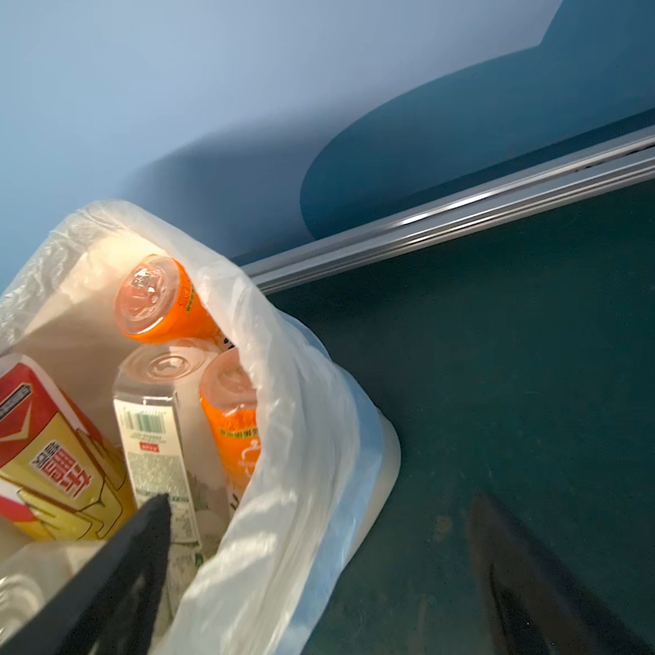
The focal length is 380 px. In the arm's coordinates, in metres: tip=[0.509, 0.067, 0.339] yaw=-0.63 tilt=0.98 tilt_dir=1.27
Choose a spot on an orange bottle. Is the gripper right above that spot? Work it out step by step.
Orange bottle: at (161, 313)
Where the gripper would land: (453, 497)
Offset right in the picture ≈ -0.139 m
Offset up in the picture ≈ 0.105 m
Picture right, in the arm's axes = (cos(yaw), sin(yaw)) = (cos(-0.63), sin(-0.63)) = (0.808, -0.589)
Picture up, in the arm's axes = (-sin(yaw), cos(yaw)) = (0.589, 0.808)
Move = offset right · picture right + offset up · picture up = -0.139 · (0.808, -0.589) + 0.105 · (0.589, 0.808) = (-0.050, 0.167) m
Goal = tip + move = (0.509, 0.067) + (-0.050, 0.167) = (0.459, 0.234) m
Distance to move = √((-0.050)² + 0.167²) = 0.174 m
Lined up (within 0.02 m)? 0.174 ≥ 0.02, so no
